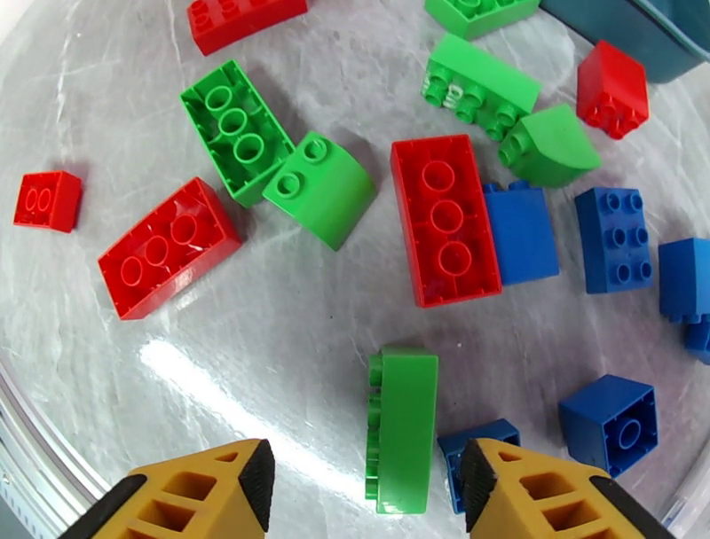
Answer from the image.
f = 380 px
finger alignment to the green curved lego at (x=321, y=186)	left 1 in; up 2 in
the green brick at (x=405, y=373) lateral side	right
